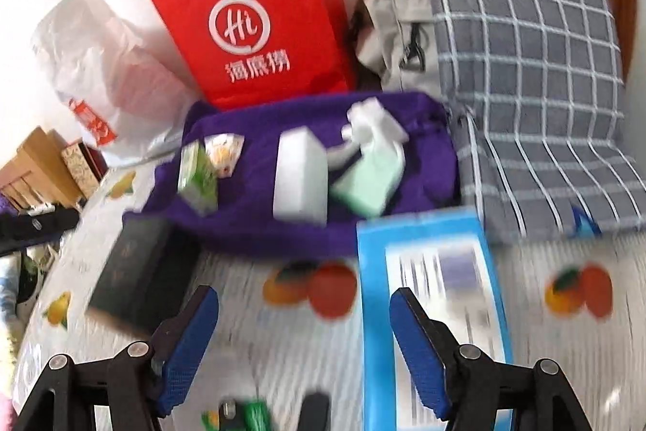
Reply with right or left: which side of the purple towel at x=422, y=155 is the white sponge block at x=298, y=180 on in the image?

Left.

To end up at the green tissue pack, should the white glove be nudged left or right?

Left.

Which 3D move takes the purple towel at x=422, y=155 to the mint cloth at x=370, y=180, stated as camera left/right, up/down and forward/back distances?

53 mm left, 25 mm down, 2 mm back.

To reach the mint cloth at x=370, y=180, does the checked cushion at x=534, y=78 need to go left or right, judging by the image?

Left.

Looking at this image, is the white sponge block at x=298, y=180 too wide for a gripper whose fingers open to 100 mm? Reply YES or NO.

NO.

